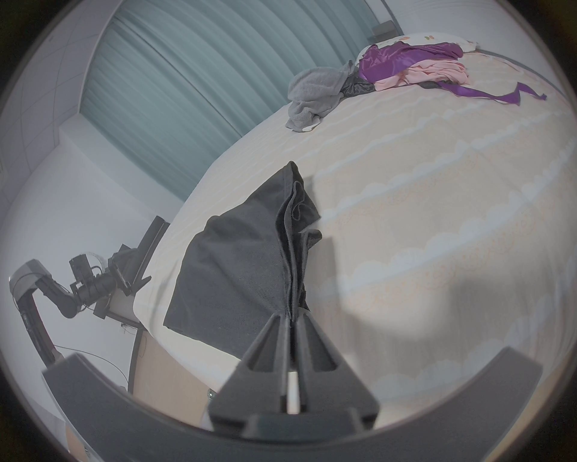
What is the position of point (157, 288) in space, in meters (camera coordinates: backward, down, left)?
(-0.397, 0.187, 0.425)

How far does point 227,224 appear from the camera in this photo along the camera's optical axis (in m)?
0.230

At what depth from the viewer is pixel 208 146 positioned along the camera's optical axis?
5.080 feet

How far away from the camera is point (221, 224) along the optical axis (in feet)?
0.789

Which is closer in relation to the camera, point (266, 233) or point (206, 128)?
point (266, 233)

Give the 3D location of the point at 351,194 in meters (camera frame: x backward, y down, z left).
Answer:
(-0.154, -0.038, -0.066)

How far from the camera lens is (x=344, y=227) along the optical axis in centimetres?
13.8

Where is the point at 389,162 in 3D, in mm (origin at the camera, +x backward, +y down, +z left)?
(-143, -74, -111)

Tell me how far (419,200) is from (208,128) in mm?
1931

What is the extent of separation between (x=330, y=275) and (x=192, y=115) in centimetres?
197.5

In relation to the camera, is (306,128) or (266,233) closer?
(266,233)

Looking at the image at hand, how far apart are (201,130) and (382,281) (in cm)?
199.9

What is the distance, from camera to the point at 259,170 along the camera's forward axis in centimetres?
35.6

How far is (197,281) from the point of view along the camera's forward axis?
0.694 ft

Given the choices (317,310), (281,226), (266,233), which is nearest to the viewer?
(317,310)

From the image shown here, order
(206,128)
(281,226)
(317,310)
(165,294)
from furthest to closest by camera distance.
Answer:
(206,128) > (165,294) > (281,226) > (317,310)

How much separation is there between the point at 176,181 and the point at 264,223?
250.1 centimetres

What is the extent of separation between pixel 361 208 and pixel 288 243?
0.076 metres

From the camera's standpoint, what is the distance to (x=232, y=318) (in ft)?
0.463

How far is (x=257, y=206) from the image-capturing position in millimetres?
209

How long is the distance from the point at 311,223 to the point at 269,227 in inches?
1.90

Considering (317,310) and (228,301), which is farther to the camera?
(228,301)

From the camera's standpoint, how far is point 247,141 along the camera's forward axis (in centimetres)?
83.4
